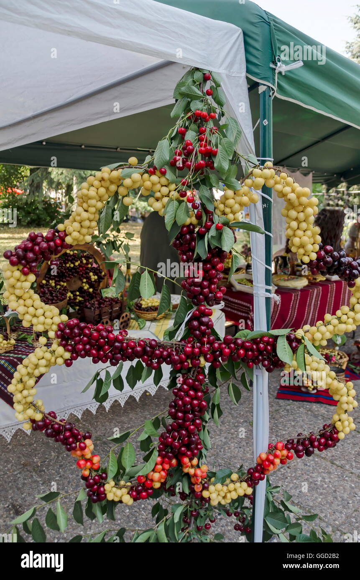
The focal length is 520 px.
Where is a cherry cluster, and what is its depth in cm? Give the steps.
Pixel: (207, 271)
Opposite edges: (188, 225), (213, 306)
Size in the image = √((213 - 188)² + (306 - 225)²) = 85 px
Actual size ≈ 25.9 cm
Depth = focal length × actual size / size in the image = 520 × 25.9 / 85 = 158.4 cm
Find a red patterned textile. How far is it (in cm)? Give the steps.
Pixel: (291, 304)
Opposite edges: (224, 312), (349, 297)
Size in the image = √((349 - 224)² + (312 - 297)²) = 126 px
Actual size ≈ 104.3 cm
Depth = focal length × actual size / size in the image = 520 × 104.3 / 126 = 430.4 cm
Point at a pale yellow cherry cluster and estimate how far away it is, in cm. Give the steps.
Pixel: (299, 217)
Opposite edges: (285, 172), (310, 260)
Size in the image = √((310 - 285)² + (260 - 172)²) = 91 px
Actual size ≈ 27.6 cm
Depth = focal length × actual size / size in the image = 520 × 27.6 / 91 = 157.7 cm
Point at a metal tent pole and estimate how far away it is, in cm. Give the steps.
Pixel: (260, 304)
Opposite edges: (260, 541), (267, 89)
Size in the image = √((267 - 260)² + (541 - 89)²) = 452 px
Actual size ≈ 168.1 cm
Depth = focal length × actual size / size in the image = 520 × 168.1 / 452 = 193.4 cm
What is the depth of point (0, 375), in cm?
254.8
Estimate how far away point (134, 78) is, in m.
2.39
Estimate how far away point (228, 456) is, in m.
2.98
